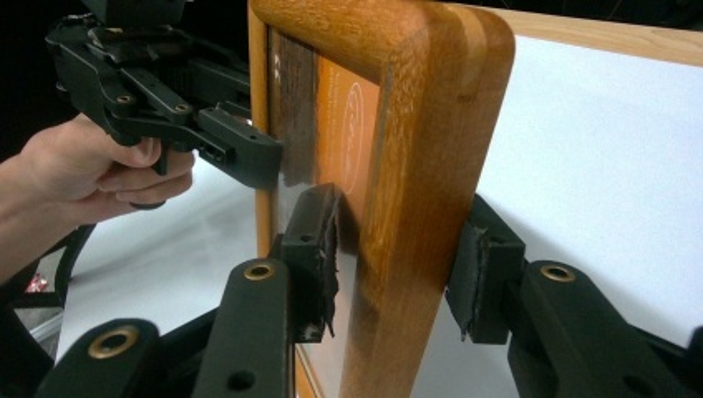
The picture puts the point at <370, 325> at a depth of 8.4 cm.
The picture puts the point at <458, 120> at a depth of 6.5 cm.
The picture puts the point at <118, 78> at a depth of 16.5 cm.
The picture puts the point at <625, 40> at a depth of 34.3 cm.
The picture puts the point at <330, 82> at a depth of 9.0 cm.
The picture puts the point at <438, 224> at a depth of 7.6 cm.
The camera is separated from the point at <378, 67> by 6.5 cm.
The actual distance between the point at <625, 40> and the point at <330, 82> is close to 38.9 cm.
